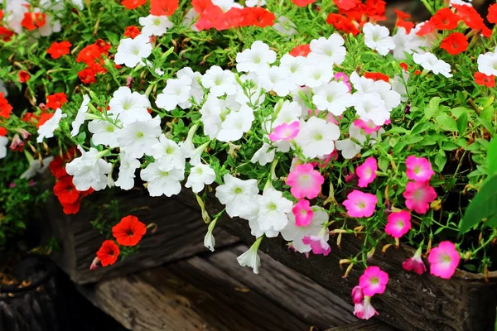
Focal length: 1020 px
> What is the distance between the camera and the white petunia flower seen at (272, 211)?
142.8 cm.
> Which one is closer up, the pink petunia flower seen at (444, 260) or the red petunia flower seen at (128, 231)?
The pink petunia flower.
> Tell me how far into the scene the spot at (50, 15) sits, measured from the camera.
191.4 cm.
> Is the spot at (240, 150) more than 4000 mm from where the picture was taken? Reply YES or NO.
NO.
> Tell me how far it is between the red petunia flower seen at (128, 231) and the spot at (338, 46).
51.8 cm.
